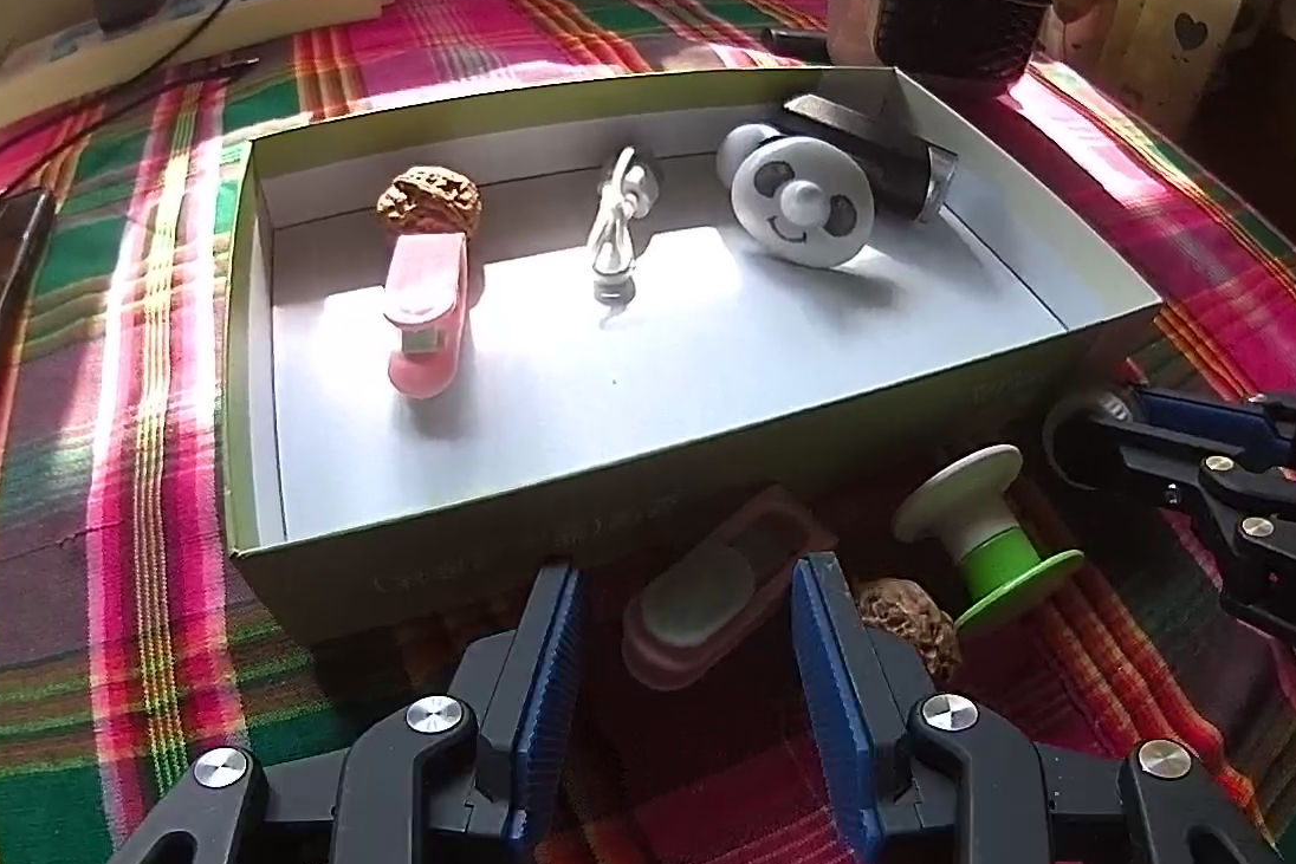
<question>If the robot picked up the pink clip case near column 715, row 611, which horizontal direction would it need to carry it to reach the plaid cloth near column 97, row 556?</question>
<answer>left</answer>
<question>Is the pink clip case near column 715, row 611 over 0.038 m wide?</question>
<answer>no</answer>
